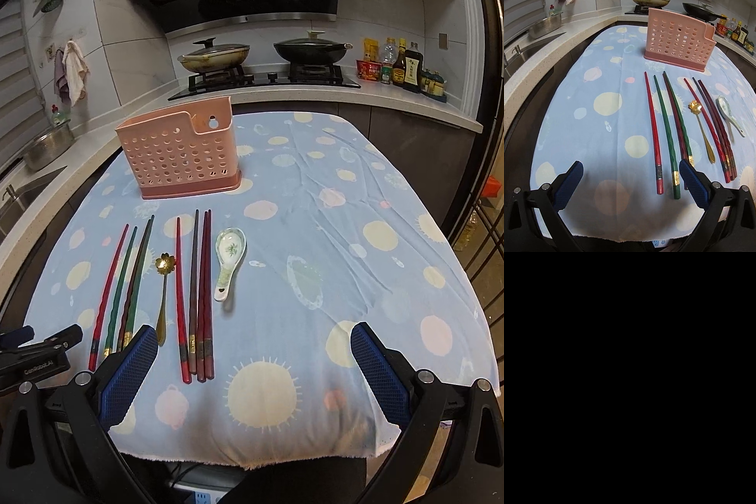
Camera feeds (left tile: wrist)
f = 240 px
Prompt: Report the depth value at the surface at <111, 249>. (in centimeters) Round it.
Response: 33

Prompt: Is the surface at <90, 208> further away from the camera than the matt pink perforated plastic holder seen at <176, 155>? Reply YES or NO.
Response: YES

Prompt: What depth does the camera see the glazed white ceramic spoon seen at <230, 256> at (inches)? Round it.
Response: 11

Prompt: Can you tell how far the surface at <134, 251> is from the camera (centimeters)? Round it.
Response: 32

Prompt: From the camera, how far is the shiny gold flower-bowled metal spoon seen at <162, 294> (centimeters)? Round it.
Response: 27

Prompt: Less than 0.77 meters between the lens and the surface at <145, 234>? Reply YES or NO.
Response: YES

